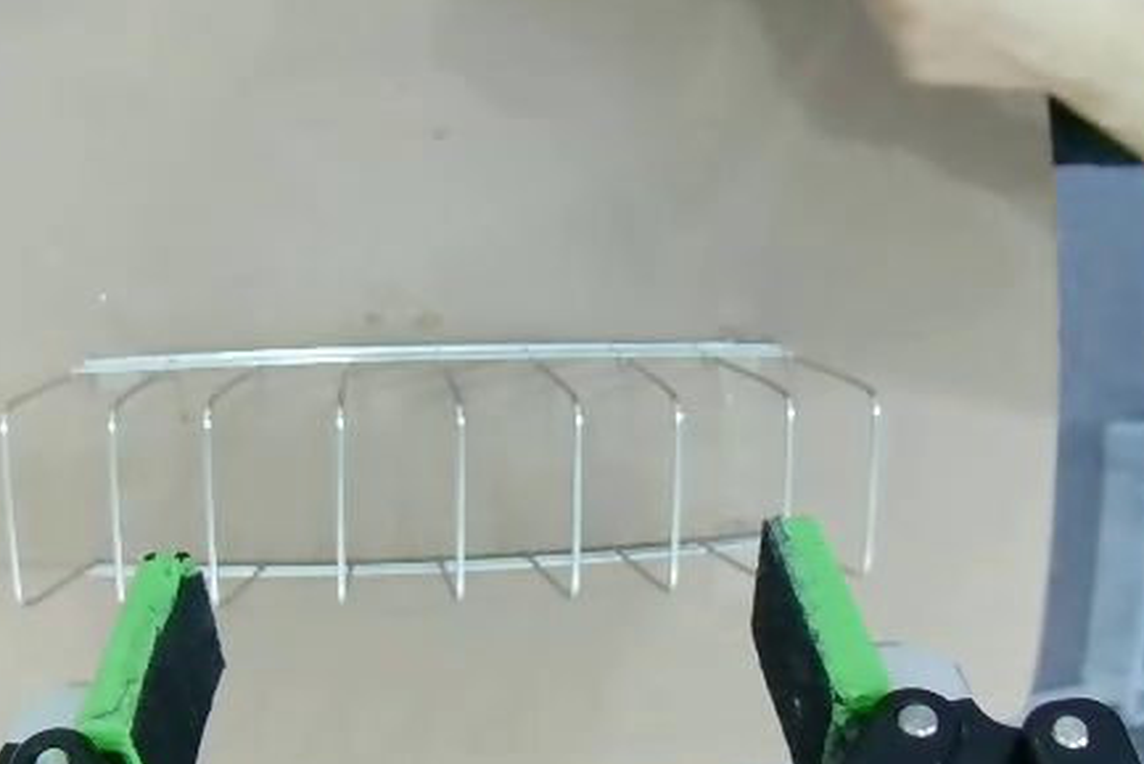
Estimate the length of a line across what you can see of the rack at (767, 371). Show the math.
True size ≈ 9.8 cm
Opposite edges: (438, 344), (443, 576)
Size in pixels = √((443 − 438)² + (576 − 344)²) = 232 px
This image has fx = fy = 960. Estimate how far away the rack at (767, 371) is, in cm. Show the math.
Depth = focal length × true size ÷ size in pixels = 960 × 9.8 ÷ 232 = 40.6 cm
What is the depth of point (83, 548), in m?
0.379
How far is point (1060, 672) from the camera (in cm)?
146.3
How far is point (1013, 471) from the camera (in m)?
0.434
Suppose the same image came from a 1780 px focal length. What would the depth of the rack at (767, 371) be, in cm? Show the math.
Depth = focal length × true size ÷ size in pixels = 1780 × 9.8 ÷ 232 = 75.2 cm
